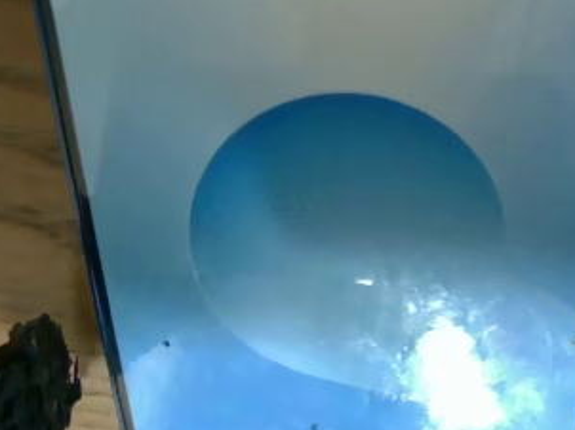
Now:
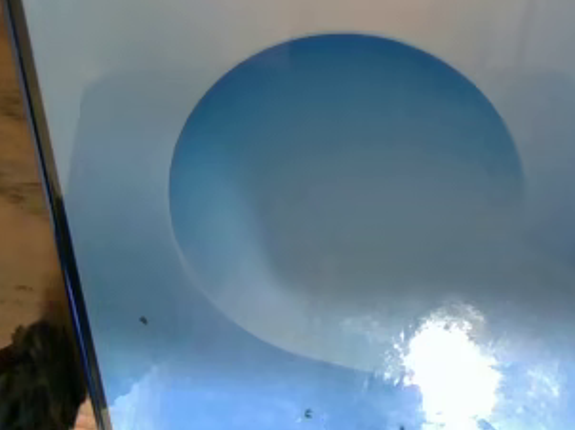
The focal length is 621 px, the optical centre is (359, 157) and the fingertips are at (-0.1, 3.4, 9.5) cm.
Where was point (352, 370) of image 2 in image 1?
[354, 388]
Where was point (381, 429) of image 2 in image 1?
out of view
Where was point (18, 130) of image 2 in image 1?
[55, 174]
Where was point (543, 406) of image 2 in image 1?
[528, 420]
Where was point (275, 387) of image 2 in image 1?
[282, 404]
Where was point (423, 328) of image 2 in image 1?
[417, 349]
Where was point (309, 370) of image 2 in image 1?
[314, 387]
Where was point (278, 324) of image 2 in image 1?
[285, 345]
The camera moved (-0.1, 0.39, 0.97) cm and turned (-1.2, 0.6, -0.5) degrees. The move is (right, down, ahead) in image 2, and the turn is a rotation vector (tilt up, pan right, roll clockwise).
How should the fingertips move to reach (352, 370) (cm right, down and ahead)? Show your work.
Match in image 1: (354, 388)
Lens distortion: small
Without the rotation = (354, 388) rotated by (1.2, -0.6, 0.5) degrees = (346, 373)
Shift in x = 346 - 352 = -6 px, too small to triangulate
Depth by eye: about 8.5 cm
Right of the camera = (x - centre x) * depth / focal length = (352 - 359) * 8.5 / 621 = -0.1 cm
Down from the camera = (y - centre y) * depth / focal length = (370 - 157) * 8.5 / 621 = 2.9 cm
Offset = (right, down, depth) - fingertips = (-0.1, 2.9, 8.5) - (-0.1, 3.4, 9.5) = (0.0, -0.5, -1.0) cm
Is that point where the fingertips would close? yes
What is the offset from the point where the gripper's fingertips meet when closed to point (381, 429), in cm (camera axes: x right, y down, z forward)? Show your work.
Match in image 1: out of view, so can't triangulate
Depth by eye: about 8.8 cm
Right of the camera = (x - centre x) * depth / focal length = (381 - 359) * 8.8 / 621 = 0.3 cm
Down from the camera = (y - centre y) * depth / focal length = (429 - 157) * 8.8 / 621 = 3.9 cm
Offset = (right, down, depth) - fingertips = (0.3, 3.9, 8.8) - (-0.1, 3.4, 9.5) = (0.4, 0.5, -0.7) cm
Is that point where the fingertips would close? yes
